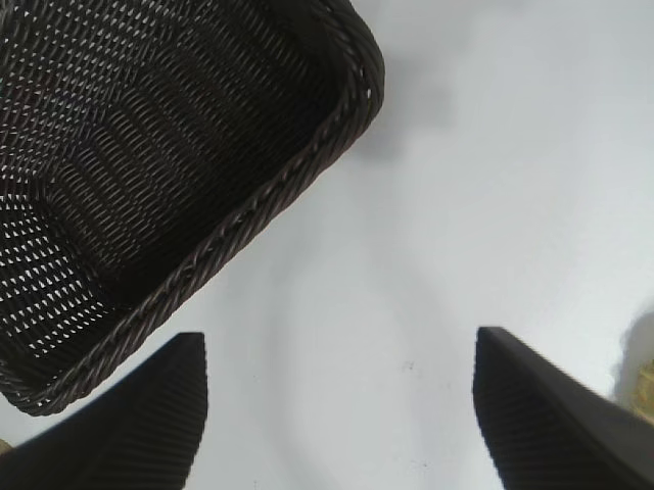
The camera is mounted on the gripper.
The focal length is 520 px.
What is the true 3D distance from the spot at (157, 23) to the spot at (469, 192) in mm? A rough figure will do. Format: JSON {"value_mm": 242}
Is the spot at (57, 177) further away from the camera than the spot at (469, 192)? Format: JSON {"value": true}
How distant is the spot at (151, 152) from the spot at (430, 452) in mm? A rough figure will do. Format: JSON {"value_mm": 279}
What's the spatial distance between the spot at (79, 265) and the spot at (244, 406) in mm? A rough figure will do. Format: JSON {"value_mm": 159}
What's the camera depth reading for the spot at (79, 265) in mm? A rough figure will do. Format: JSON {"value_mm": 386}
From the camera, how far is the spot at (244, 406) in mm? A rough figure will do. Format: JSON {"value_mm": 365}
